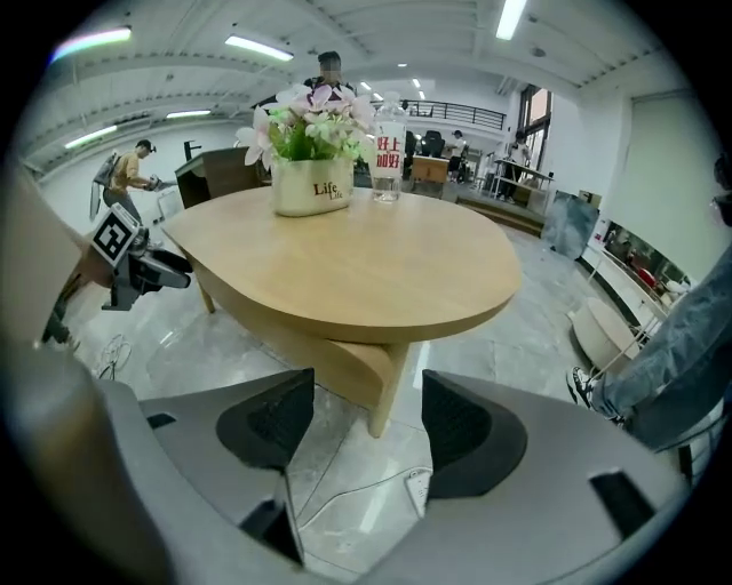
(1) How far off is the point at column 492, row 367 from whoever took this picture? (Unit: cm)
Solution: Roughly 49.9 cm
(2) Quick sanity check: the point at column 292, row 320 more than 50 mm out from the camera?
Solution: Yes
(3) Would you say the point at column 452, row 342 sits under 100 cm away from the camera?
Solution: Yes
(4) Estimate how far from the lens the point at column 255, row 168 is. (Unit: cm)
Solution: Roughly 110.3 cm
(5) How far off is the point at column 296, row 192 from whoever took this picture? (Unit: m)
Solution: Roughly 0.211 m
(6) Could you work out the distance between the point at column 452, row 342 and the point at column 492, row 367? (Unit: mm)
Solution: Roughly 173 mm
